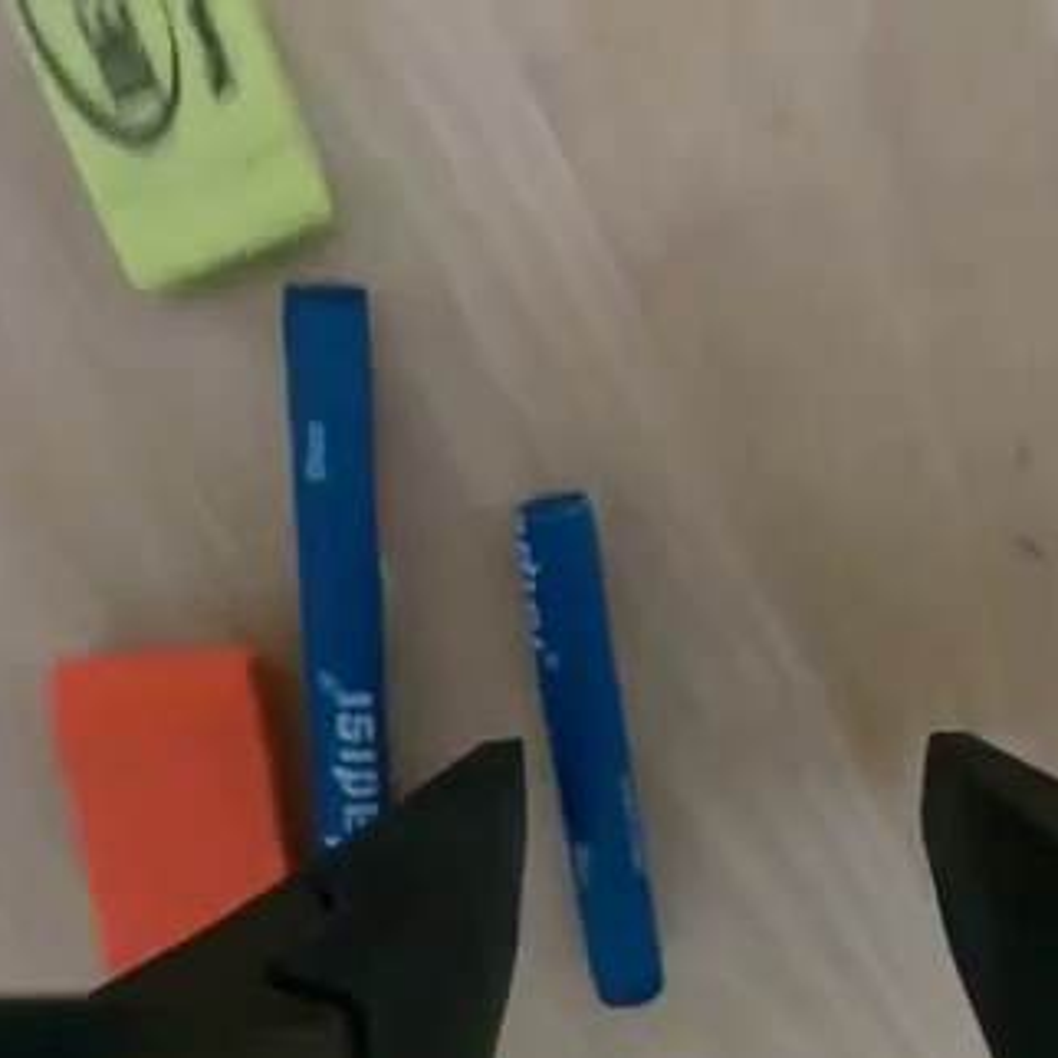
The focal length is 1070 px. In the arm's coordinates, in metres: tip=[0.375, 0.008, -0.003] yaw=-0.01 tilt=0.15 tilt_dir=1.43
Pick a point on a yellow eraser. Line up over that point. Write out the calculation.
Yellow eraser: at (172, 136)
Where the gripper would land: (714, 753)
Offset right in the picture ≈ -0.053 m
Offset up in the picture ≈ 0.062 m
Picture right, in the arm's axes = (cos(yaw), sin(yaw)) = (cos(-0.01), sin(-0.01)) = (1.000, -0.010)
Picture up, in the arm's axes = (-sin(yaw), cos(yaw)) = (0.010, 1.000)
Move = offset right · picture right + offset up · picture up = -0.053 · (1.000, -0.010) + 0.062 · (0.010, 1.000) = (-0.052, 0.063) m
Target = tip + move = (0.375, 0.008) + (-0.052, 0.063) = (0.323, 0.071) m
Distance to move = √((-0.052)² + 0.063²) = 0.082 m
Lined up before moving (within 0.02 m)? 0.082 ≥ 0.02, so no
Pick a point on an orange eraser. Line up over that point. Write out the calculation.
Orange eraser: at (172, 800)
Where the gripper would land: (714, 753)
Offset right in the picture ≈ -0.057 m
Offset up in the picture ≈ -0.003 m
Picture right, in the arm's axes = (cos(yaw), sin(yaw)) = (cos(-0.01), sin(-0.01)) = (1.000, -0.010)
Picture up, in the arm's axes = (-sin(yaw), cos(yaw)) = (0.010, 1.000)
Move = offset right · picture right + offset up · picture up = -0.057 · (1.000, -0.010) + (-0.003) · (0.010, 1.000) = (-0.057, -0.002) m
Target = tip + move = (0.375, 0.008) + (-0.057, -0.002) = (0.318, 0.006) m
Distance to move = √((-0.057)² + (-0.002)²) = 0.057 m
Lined up before moving (within 0.02 m)? 0.057 ≥ 0.02, so no
